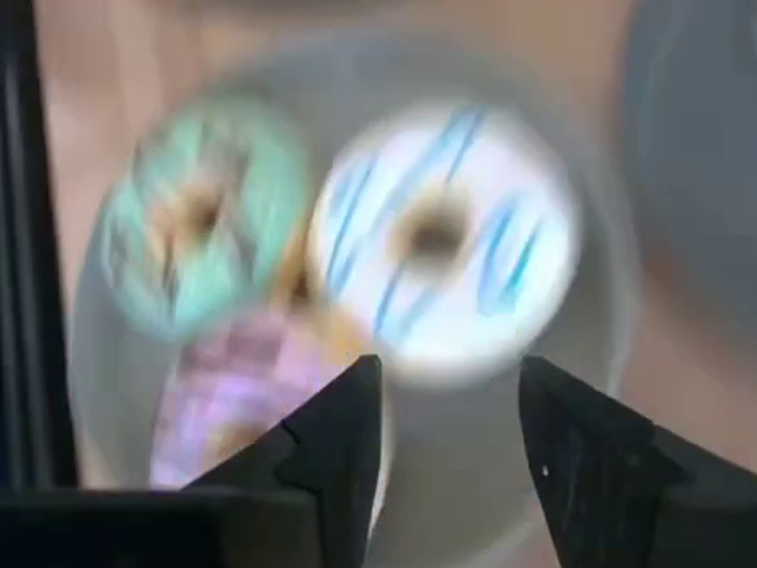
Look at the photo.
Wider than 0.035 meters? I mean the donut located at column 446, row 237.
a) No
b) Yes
b) Yes

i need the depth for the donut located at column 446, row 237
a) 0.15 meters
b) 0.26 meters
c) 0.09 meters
a) 0.15 meters

